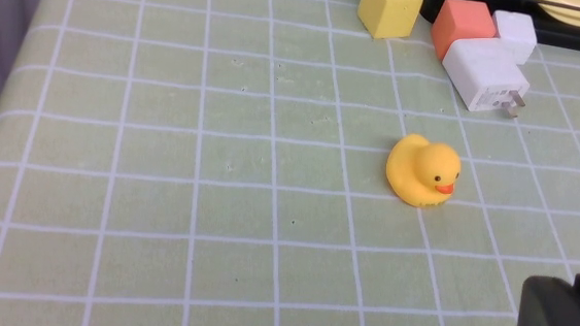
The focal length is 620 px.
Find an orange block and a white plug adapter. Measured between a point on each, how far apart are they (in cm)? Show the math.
Orange block: at (464, 19), depth ~ 48.8 cm
White plug adapter: at (481, 68), depth ~ 46.7 cm
Difference across the image ~ 4.3 cm
Depth difference = 48.8 - 46.7 = 2.1 cm
Total distance = sqrt(difference across the image**2 + depth difference**2) = sqrt(4.3**2 + 2.1**2) = 4.8 cm
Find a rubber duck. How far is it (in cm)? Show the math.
Pixel: (422, 168)
Edges: (410, 205), (431, 143)
Apparent size = sqrt((431 - 410)**2 + (205 - 143)**2) = 65 px
Physical size ~ 4.1 cm
Depth = focal length * physical size / apparent size = 620 * 4.1 / 65 = 39.1 cm
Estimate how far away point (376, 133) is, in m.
0.43
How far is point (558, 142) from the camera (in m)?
0.48
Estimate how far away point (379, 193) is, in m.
0.40
